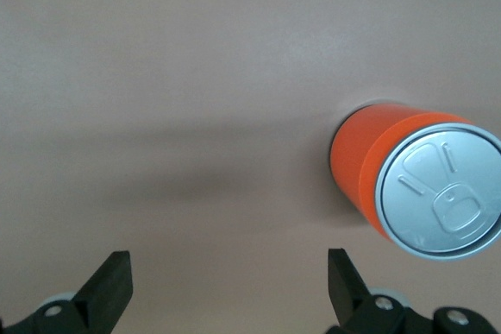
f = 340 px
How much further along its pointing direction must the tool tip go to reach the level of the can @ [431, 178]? 8.4 in
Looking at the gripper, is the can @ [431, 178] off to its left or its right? right
